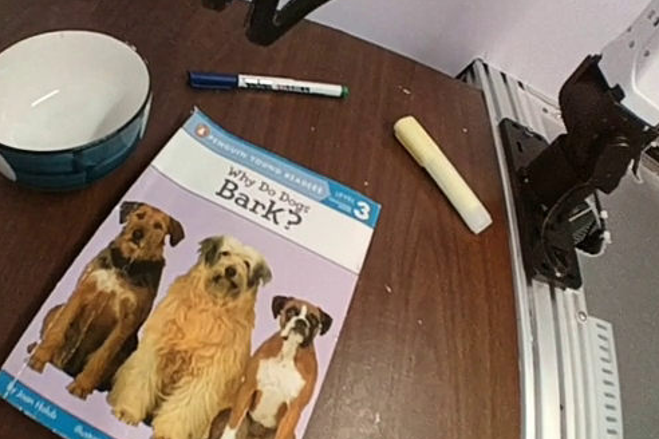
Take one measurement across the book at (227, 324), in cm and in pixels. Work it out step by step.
True span: about 15.2 cm
Edges: (81, 250), (325, 375)
Span in pixels = sqrt((325 - 81)^2 + (375 - 250)^2) = 274 px
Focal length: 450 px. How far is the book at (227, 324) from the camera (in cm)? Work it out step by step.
Distance = focal length * true span / span in pixels = 450 * 15.2 / 274 = 25.0 cm
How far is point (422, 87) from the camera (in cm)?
43.7
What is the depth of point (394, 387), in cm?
26.8
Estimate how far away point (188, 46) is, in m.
0.372
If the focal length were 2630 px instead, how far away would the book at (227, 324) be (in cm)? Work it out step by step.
Distance = focal length * true span / span in pixels = 2630 * 15.2 / 274 = 145.9 cm
